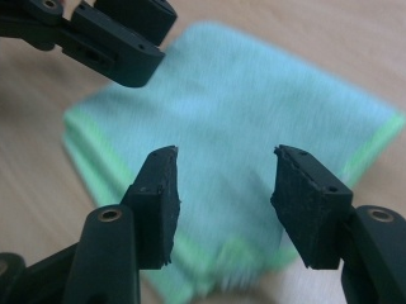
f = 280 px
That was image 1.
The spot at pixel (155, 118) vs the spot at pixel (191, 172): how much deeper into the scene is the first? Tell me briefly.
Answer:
The spot at pixel (155, 118) is 3.0 centimeters farther back.
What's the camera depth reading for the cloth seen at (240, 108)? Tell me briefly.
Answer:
Looks like 14.5 centimeters.
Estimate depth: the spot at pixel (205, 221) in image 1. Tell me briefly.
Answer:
About 10.9 centimeters.
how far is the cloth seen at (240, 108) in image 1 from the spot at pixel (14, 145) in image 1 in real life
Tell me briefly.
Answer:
Somewhere around 13.6 centimeters.
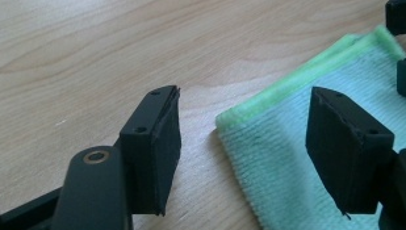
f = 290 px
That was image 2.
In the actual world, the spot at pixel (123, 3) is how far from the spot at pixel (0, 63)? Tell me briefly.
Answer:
roughly 6.5 centimeters
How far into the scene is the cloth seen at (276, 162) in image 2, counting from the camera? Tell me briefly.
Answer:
Close to 10.7 centimeters.
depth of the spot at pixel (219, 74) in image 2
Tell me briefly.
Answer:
Approximately 14.6 centimeters.
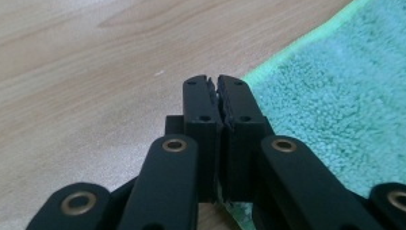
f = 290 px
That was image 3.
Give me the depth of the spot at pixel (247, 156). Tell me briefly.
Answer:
Estimated at 8.3 centimeters.
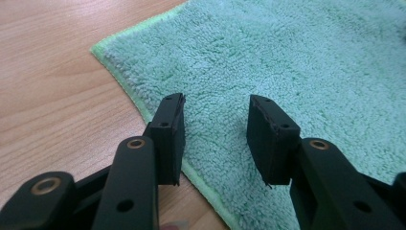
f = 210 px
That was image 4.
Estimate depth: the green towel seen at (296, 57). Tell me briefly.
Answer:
Approximately 13.6 centimeters.
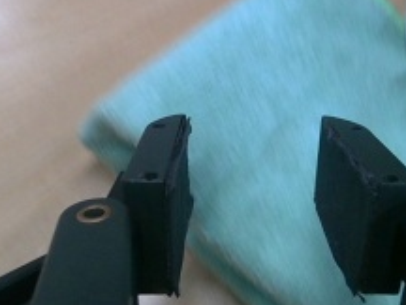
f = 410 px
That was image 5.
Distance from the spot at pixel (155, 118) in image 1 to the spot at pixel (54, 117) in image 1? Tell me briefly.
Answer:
Just about 7.0 centimeters.
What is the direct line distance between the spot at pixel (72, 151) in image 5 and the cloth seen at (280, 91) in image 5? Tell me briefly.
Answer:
They're about 8.0 centimeters apart.
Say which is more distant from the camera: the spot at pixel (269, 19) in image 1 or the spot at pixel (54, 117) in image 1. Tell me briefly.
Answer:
That would be the spot at pixel (269, 19) in image 1.
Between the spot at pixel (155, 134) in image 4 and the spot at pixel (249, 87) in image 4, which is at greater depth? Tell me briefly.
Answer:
The spot at pixel (249, 87) in image 4 lies farther out.
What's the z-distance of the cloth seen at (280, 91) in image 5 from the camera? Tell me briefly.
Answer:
Maybe 14.8 centimeters.
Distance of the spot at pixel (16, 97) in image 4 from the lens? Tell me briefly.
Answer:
About 10.4 centimeters.
